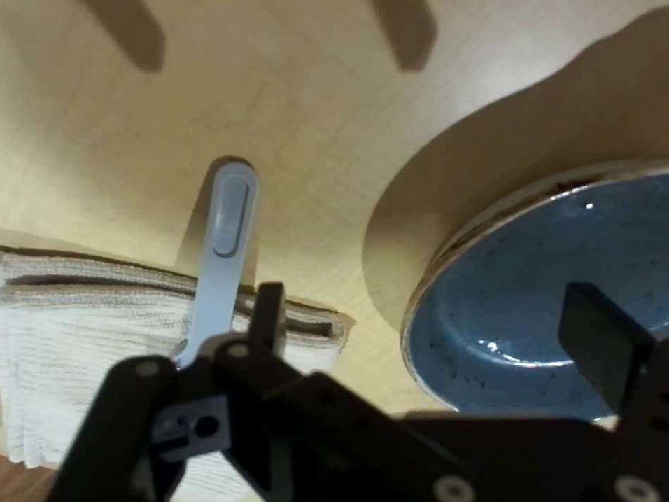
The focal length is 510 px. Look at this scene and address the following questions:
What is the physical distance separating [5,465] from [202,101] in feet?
8.940

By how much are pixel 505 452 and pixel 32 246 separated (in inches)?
9.75

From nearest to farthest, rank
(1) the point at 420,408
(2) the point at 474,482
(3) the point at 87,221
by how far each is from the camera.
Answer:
1. (2) the point at 474,482
2. (3) the point at 87,221
3. (1) the point at 420,408

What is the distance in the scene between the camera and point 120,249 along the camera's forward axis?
25.7 cm

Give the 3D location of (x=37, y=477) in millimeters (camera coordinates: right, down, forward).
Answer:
(-1379, 1050, 2368)

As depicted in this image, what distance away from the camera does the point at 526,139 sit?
219mm

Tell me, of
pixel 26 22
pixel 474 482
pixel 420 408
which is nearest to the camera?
pixel 474 482

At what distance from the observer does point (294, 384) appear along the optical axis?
96 mm

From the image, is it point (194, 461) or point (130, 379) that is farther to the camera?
point (194, 461)

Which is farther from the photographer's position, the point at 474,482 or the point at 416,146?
the point at 416,146

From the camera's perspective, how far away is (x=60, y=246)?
0.834ft

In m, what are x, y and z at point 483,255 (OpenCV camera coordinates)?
(0.073, 0.002, 0.252)

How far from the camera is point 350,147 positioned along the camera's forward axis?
0.220 metres

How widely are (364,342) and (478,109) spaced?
15.7 cm

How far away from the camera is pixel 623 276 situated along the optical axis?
26.6cm

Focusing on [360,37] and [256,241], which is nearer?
[360,37]

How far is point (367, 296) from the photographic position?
0.931ft

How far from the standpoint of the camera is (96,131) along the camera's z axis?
0.213m

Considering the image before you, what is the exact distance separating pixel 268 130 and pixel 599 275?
7.20 inches

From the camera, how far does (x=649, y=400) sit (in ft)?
0.304

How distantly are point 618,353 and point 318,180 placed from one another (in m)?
0.140

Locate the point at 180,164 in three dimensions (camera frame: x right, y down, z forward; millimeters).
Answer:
(-67, -38, 224)

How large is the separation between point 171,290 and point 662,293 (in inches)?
10.18
